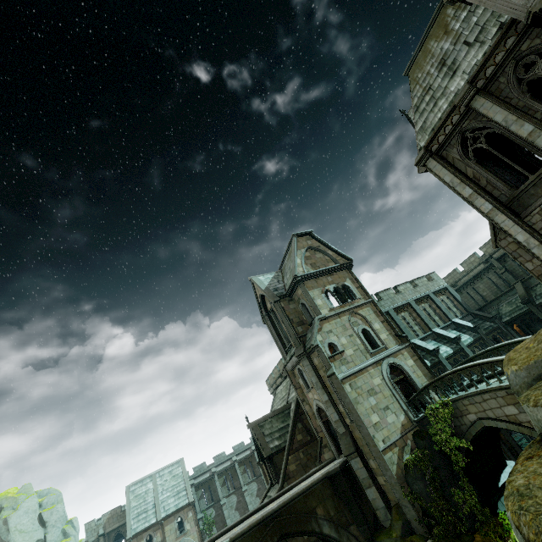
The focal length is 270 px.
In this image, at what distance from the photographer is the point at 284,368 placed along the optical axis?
24.8 m

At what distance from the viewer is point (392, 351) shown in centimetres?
2095

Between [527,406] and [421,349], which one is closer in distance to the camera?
[527,406]

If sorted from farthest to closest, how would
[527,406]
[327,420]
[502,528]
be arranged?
[327,420] → [502,528] → [527,406]

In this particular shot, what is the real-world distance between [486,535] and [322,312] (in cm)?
1468

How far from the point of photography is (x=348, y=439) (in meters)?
18.4

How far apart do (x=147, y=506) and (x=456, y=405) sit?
45101 mm

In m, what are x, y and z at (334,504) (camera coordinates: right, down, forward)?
(3.89, 14.19, 16.48)

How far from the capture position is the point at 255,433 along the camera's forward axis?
2605cm

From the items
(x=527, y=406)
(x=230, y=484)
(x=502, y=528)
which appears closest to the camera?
(x=527, y=406)

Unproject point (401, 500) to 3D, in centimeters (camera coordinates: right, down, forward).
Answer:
(739, 1293, 1530)

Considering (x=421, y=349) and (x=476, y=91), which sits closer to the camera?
(x=476, y=91)

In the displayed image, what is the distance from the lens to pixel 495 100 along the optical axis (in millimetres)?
12852

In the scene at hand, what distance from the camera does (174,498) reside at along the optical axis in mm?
39594

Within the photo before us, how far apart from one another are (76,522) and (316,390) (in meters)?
44.3

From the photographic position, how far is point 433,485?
15.2 metres

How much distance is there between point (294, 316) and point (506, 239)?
1548 centimetres

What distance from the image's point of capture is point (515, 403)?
41.4 feet

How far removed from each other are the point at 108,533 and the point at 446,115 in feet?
202

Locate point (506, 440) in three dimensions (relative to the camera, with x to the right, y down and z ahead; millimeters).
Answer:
(17257, 12424, 19828)

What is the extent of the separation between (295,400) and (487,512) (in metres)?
15.8

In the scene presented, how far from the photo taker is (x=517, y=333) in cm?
2672
